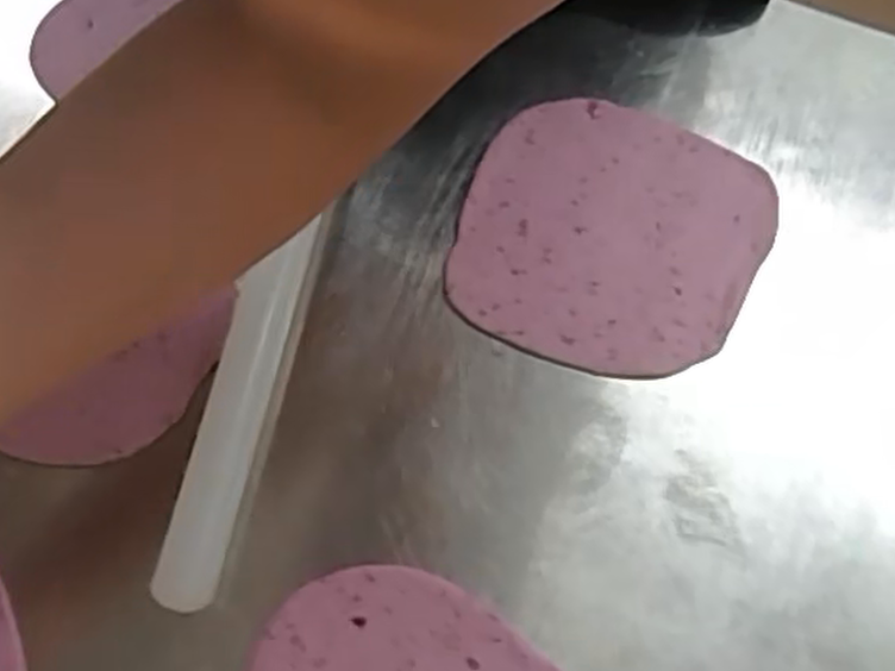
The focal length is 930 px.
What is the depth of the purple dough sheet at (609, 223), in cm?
45.7
